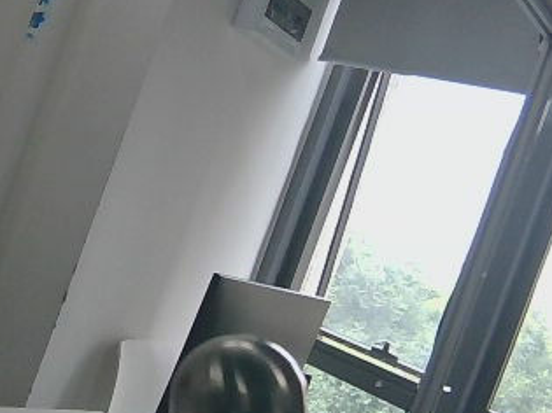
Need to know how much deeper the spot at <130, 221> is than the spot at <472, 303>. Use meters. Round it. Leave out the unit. 1.1
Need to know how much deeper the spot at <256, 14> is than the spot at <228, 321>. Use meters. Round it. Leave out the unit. 1.6
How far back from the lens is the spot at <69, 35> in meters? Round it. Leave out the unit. 2.6
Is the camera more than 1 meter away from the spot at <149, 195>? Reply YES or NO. YES
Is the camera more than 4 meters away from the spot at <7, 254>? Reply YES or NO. NO
